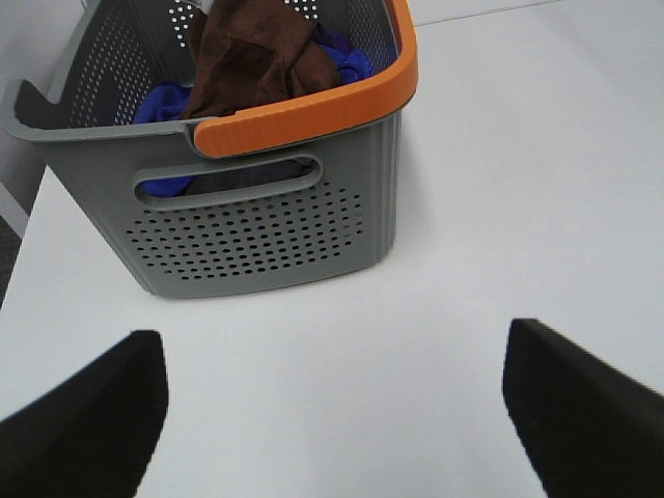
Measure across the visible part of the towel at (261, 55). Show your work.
Actual span ≈ 14.2 cm
Opposite edges: (194, 60), (324, 52)
Span in pixels = sqrt((324 - 194)^2 + (60 - 52)^2) = 130 px
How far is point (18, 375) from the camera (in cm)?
41.4
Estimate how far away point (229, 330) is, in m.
0.42
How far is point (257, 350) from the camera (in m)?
0.41
